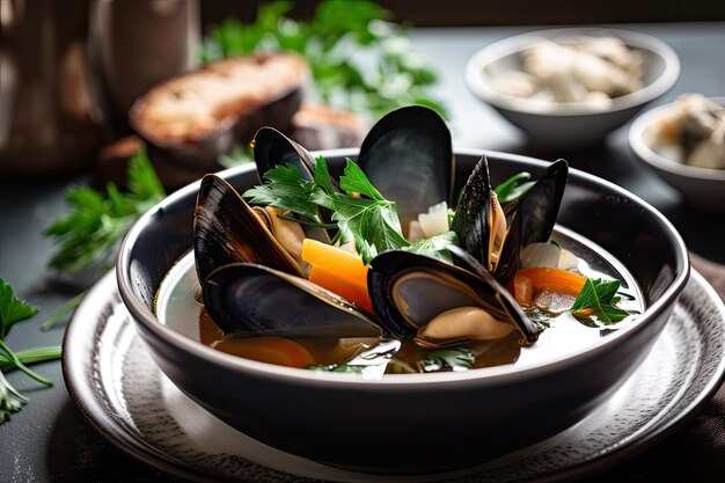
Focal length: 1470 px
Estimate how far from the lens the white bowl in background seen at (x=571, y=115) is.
77.6 cm, roughly.

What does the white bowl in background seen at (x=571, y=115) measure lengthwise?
11.1 cm, roughly.

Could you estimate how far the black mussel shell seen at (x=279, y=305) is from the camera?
46.0 cm.

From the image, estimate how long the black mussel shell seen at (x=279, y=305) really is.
I'd put the black mussel shell seen at (x=279, y=305) at 5.7 cm.

